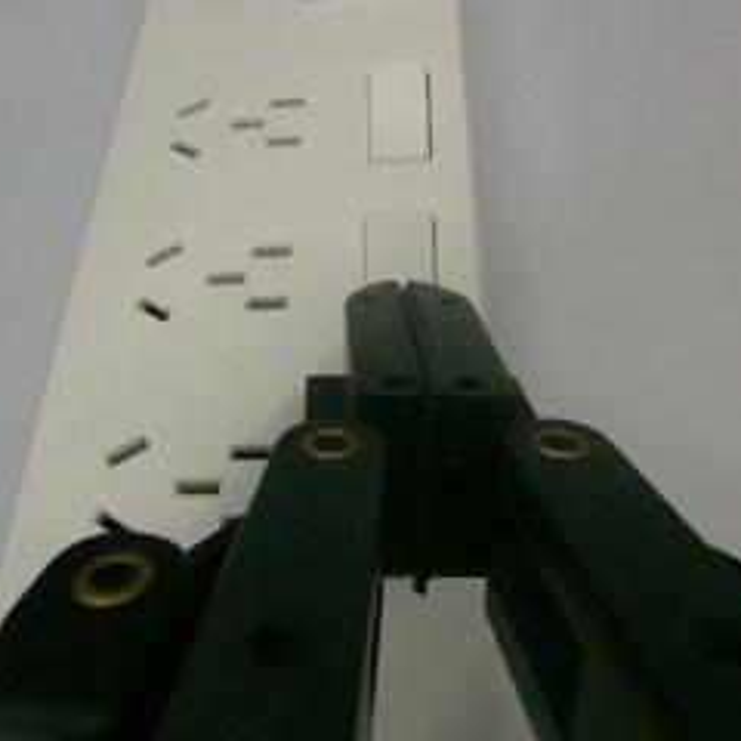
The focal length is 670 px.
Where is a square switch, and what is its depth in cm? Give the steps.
Position in the image: (402, 251)
Edges: (365, 247), (433, 247)
Apparent size = 433 - 365 = 68 px
True size ≈ 1.4 cm
Depth = focal length × true size / apparent size = 670 × 1.4 / 68 = 13.8 cm
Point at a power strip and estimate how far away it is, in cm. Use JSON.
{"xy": [291, 279], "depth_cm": 14.0}
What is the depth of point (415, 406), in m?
0.08
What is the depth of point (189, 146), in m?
0.16
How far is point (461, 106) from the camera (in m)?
0.16
